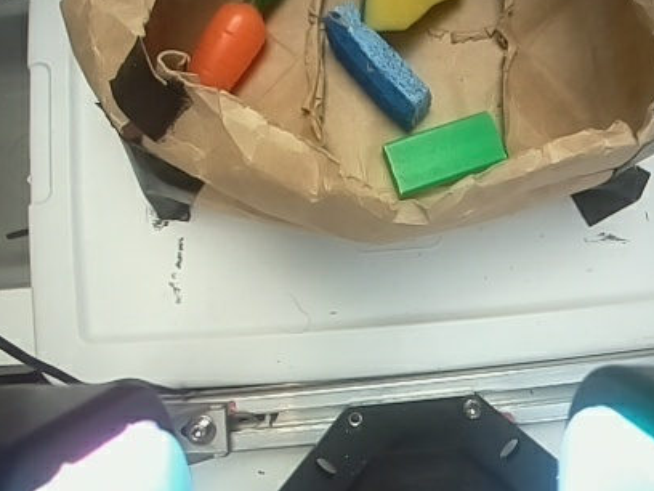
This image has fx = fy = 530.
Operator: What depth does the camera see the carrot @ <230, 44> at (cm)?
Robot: 27.9 cm
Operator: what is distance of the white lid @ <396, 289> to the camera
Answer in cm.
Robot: 28.8 cm
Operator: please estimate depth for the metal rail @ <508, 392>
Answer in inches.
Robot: 11.0 in
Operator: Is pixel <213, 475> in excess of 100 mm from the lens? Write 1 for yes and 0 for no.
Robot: 1
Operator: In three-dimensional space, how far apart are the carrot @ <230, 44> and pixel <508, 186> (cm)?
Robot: 17.8 cm
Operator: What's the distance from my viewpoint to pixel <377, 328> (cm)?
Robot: 28.7 cm
